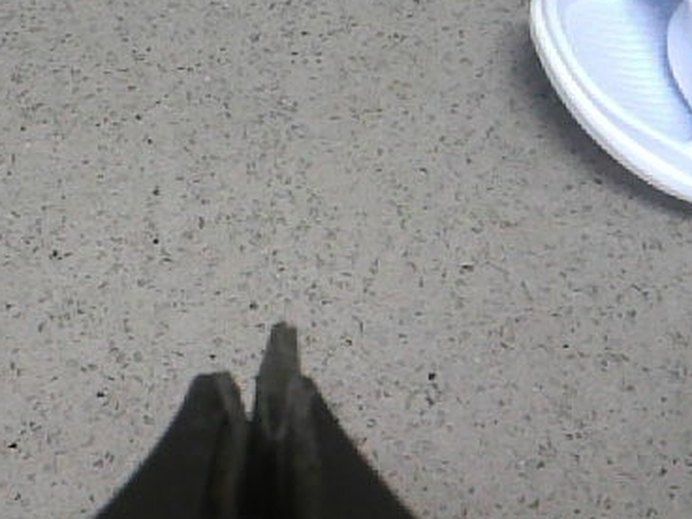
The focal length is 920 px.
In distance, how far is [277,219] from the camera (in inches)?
12.33

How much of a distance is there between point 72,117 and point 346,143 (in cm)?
10.0

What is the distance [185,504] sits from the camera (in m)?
0.09

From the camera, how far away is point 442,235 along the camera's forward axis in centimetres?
31.7

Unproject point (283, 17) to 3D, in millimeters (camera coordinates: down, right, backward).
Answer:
(-95, -25, -358)

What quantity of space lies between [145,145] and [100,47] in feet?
0.16

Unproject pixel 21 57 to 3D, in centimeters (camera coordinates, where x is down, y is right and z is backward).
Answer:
(-7.6, -12.1, -33.5)

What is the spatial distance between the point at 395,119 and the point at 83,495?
17.0 cm

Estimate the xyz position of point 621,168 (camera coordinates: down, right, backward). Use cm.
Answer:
(-3.3, 9.8, -33.9)

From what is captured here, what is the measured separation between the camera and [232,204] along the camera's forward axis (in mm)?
314

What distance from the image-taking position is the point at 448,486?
0.28 meters

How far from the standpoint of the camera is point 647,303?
313 millimetres

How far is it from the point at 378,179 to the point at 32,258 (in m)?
0.12

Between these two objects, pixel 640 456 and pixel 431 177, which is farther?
pixel 431 177

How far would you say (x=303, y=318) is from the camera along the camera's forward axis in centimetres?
29.7

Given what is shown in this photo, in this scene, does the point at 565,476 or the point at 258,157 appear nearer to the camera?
the point at 565,476

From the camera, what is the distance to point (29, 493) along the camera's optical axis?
260mm

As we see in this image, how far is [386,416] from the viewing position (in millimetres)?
284

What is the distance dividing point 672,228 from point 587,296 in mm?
43

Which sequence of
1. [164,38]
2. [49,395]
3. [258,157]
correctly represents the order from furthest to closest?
[164,38]
[258,157]
[49,395]

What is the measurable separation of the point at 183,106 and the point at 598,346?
16.5 cm

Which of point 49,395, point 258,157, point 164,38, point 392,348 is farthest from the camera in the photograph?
point 164,38

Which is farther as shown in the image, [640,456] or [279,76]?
[279,76]
